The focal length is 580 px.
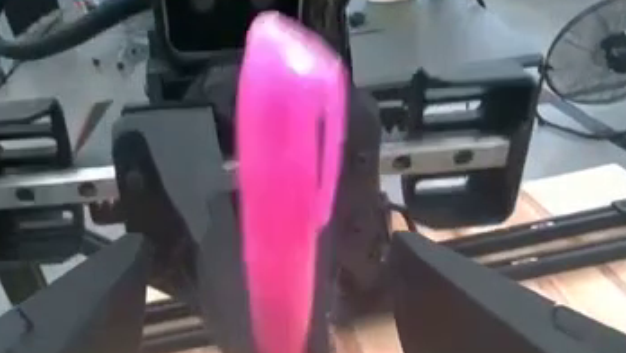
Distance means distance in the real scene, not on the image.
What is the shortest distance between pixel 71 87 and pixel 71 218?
4294 mm

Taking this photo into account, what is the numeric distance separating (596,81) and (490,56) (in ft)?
6.49

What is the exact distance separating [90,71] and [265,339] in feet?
15.39

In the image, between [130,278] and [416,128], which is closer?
[130,278]

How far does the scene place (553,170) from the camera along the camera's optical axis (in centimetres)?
252.7

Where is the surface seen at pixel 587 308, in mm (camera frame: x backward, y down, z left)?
(-658, 136, -278)

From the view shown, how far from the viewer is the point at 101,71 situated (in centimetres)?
432.5

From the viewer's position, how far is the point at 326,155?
0.10m

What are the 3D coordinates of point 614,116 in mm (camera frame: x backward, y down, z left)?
(-2824, -272, -1316)

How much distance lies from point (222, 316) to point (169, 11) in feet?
0.34

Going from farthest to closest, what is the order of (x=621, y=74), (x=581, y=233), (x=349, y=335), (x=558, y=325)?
(x=621, y=74) > (x=581, y=233) > (x=349, y=335) > (x=558, y=325)

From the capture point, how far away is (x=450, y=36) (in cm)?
103.3

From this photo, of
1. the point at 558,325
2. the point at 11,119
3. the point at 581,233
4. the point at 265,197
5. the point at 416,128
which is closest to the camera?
the point at 558,325

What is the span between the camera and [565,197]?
82.3 centimetres

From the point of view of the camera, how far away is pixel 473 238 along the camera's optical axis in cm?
75.1

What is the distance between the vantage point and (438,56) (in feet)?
3.14

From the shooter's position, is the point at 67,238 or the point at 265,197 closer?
the point at 265,197

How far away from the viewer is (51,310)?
0.227ft

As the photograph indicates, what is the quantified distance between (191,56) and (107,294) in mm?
133

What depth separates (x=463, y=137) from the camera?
204mm

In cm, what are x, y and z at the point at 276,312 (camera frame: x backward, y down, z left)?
(-10.9, 2.5, 0.7)

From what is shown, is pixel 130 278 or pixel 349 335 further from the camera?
pixel 349 335

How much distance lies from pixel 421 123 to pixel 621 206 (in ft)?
2.14
